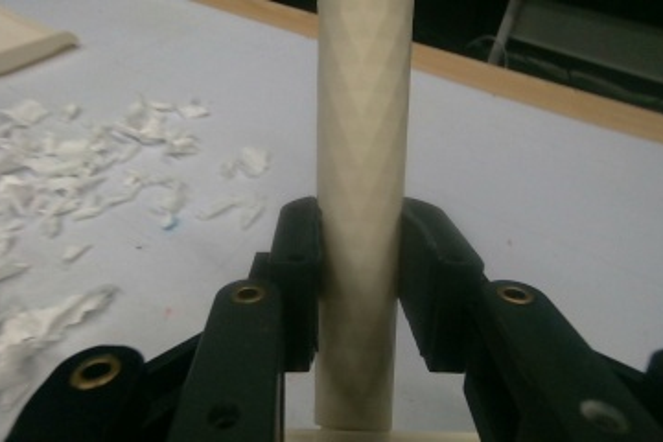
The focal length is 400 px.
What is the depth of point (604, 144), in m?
0.312
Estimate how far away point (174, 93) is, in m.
0.342
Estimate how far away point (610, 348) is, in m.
0.199
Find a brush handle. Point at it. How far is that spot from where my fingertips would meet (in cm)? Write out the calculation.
Where the fingertips would meet: pixel (357, 244), depth ≈ 11.2 cm
Brush handle: pixel (361, 185), depth ≈ 8.8 cm
Forward = object depth - fingertip depth = 8.8 - 11.2 = -2.4 cm
Right of the fingertips ≈ -0.1 cm
Down from the fingertips ≈ -1.4 cm
Total distance = √(forward² + right² + down²) = √((-2.4)² + (-0.1)² + (-1.4)²) = 2.8 cm
